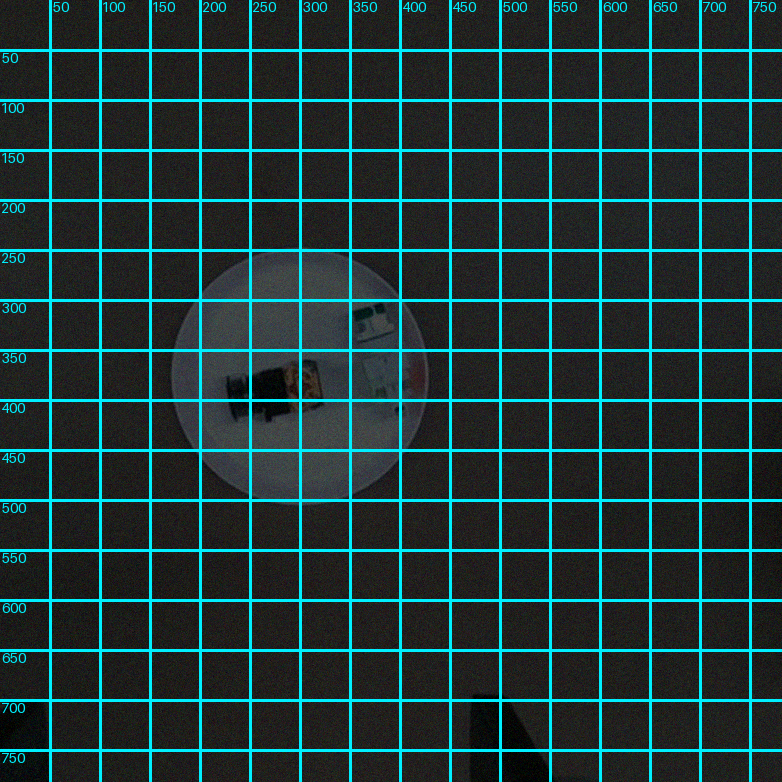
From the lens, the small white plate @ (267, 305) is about 0.520 m away.
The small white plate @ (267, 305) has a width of 0.188 m.
